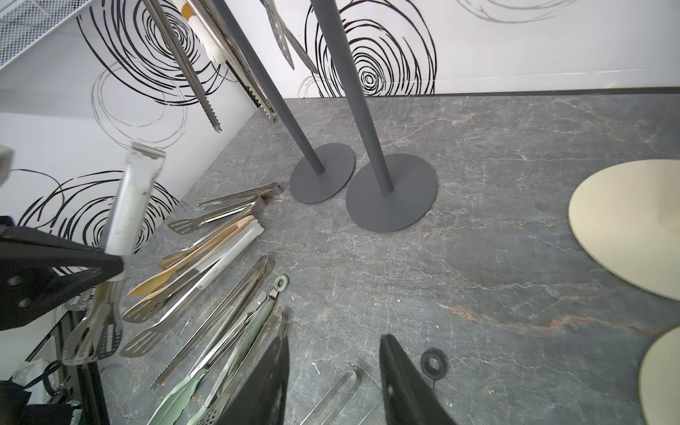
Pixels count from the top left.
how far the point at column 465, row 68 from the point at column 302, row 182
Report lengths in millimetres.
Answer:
About 347 mm.
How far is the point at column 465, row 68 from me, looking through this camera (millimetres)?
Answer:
I'd estimate 415 mm.
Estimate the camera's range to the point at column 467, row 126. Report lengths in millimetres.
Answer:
About 374 mm from the camera.
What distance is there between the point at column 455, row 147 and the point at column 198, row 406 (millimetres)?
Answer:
Approximately 500 mm.
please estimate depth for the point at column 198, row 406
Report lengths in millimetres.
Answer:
Close to 319 mm.
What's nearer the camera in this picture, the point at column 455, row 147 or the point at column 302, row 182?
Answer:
It's the point at column 455, row 147.
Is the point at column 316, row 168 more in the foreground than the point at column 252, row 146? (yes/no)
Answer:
yes
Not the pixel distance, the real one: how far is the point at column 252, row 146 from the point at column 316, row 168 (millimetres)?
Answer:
About 279 mm, straight-line.
